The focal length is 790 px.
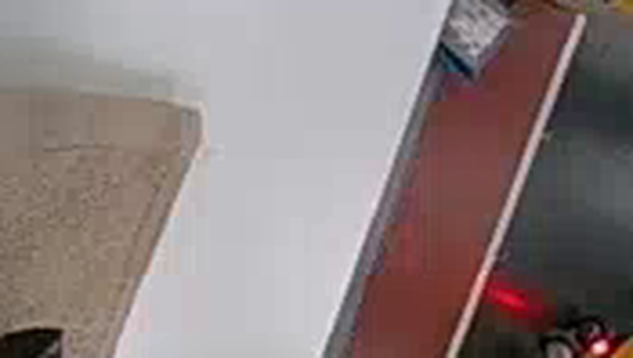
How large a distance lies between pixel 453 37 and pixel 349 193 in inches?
62.79

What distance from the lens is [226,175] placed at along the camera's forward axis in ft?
1.022

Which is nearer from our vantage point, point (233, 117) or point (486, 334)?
point (233, 117)

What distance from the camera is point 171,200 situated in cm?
28.6

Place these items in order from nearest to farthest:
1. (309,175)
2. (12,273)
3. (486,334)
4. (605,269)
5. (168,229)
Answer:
(12,273), (168,229), (309,175), (486,334), (605,269)

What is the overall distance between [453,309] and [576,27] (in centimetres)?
118.4

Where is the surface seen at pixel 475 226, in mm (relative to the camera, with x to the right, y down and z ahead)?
(595, 173, 2894)

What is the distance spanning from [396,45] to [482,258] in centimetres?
281.1

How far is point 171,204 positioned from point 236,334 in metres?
0.098

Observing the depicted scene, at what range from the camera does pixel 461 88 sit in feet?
7.729

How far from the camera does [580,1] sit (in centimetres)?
212.0

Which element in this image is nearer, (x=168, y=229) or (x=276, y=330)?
(x=168, y=229)

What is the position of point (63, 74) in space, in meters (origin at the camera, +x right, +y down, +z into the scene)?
(-0.076, -0.032, 0.241)

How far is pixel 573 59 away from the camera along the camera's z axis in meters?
3.007

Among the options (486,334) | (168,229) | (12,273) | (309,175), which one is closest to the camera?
(12,273)

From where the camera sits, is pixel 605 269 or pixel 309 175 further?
pixel 605 269

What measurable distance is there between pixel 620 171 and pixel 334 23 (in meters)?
4.188

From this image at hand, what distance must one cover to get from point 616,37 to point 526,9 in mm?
1025

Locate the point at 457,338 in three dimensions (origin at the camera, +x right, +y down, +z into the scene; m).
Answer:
(0.579, 0.645, 3.202)

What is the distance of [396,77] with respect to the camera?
0.375 metres

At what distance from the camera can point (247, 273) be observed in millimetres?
349

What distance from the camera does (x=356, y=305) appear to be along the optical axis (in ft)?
7.834

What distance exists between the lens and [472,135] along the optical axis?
2.562 meters
